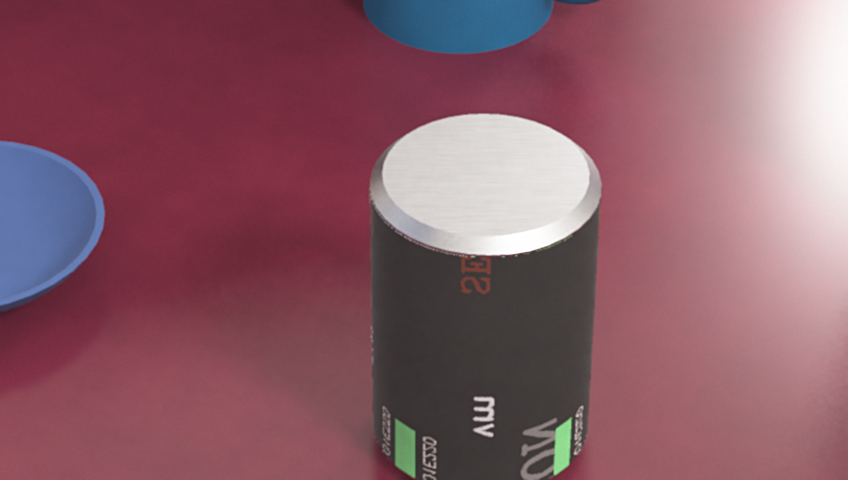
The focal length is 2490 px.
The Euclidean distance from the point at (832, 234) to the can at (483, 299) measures 0.22 m.
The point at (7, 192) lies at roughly 0.96 m from the camera.
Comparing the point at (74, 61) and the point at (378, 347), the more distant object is the point at (74, 61).
